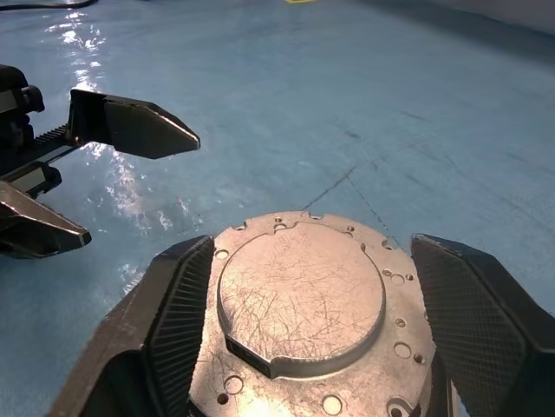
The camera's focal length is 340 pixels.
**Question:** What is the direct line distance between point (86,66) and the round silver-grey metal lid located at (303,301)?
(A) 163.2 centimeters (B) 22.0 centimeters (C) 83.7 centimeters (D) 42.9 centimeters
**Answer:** D

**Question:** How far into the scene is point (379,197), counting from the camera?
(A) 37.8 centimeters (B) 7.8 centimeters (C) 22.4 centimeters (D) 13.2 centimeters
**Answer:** C

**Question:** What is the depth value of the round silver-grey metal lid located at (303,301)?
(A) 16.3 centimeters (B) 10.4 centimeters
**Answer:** B

